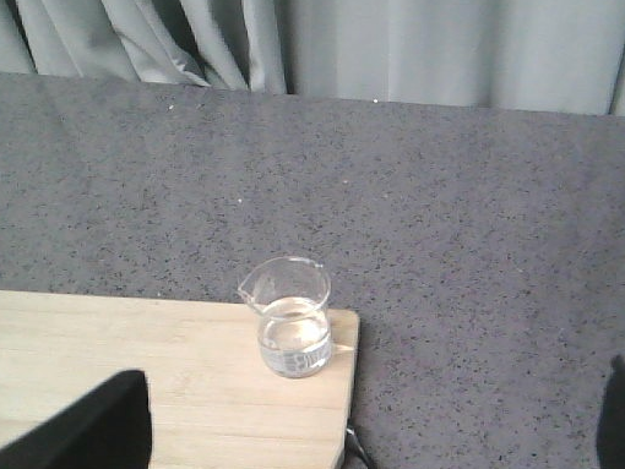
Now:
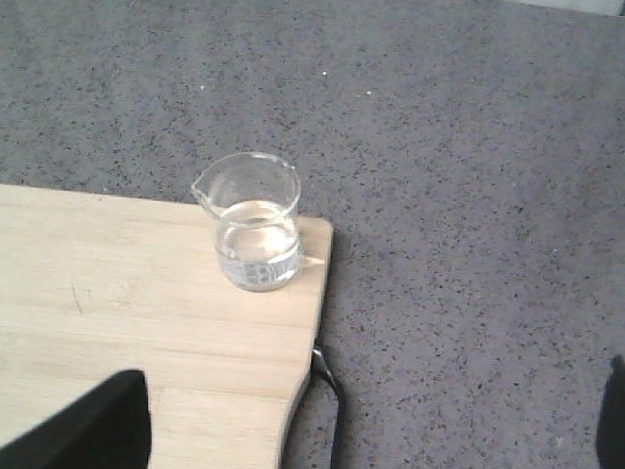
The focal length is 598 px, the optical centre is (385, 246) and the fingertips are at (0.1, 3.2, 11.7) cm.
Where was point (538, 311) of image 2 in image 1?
[550, 386]
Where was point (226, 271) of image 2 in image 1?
[267, 361]
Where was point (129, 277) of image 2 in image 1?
[183, 370]
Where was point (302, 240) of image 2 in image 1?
[332, 330]
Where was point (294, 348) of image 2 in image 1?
[330, 428]
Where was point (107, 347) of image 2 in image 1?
[165, 433]
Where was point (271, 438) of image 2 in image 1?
out of view
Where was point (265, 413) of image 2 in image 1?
out of view
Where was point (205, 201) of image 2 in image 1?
[250, 300]
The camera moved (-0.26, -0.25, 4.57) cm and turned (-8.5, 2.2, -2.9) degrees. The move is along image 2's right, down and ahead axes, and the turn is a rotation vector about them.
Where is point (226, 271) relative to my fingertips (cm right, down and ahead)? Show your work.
In image 1: (267, 361)
Lens distortion: small
Corrected for the turn = (267, 361) rotated by (8.5, -2.2, 2.9) degrees = (242, 265)
Disparity in x = 242 - 226 = 16 px
Pixels from centre = 242 - 385 = -143 px
Depth = (focal length * move right - pixels from centre * move ahead) / disparity = (598 * (-0.26) - (-143) * 4.57) / 16 = (-155.48 - (-653.51)) / 16 = 498.03 / 16 = 31.1 cm
Right of the camera = (x - centre x) * depth / focal length = (226 - 385) * 31.1 / 598 = -8.3 cm
Down from the camera = (y - centre y) * depth / focal length = (271 - 246) * 31.1 / 598 = 1.3 cm
From the fingertips = (right, down, depth) - fingertips = (-8.3, 1.3, 31.1) - (0.1, 3.2, 11.7) = (-8.4, -1.9, 19.4) cm
If I closed now, would that point be between the fingertips? no
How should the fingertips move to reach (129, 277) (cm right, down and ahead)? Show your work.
In image 1: (183, 370)
Lens distortion: small
Corrected for the turn = (183, 370) rotated by (8.5, -2.2, 2.9) degrees = (157, 270)
Disparity in x = 157 - 129 = 28 px
Pixels from centre = 157 - 385 = -228 px
Depth = (focal length * move right - pixels from centre * move ahead) / disparity = (598 * (-0.26) - (-228) * 4.57) / 28 = (-155.48 - (-1041.96)) / 28 = 886.48 / 28 = 31.7 cm
Right of the camera = (x - centre x) * depth / focal length = (129 - 385) * 31.7 / 598 = -13.6 cm
Down from the camera = (y - centre y) * depth / focal length = (277 - 246) * 31.7 / 598 = 1.6 cm
From the fingertips = (right, down, depth) - fingertips = (-13.6, 1.6, 31.7) - (0.1, 3.2, 11.7) = (-13.7, -1.6, 20.0) cm
If I closed now, would that point be between the fingertips? no
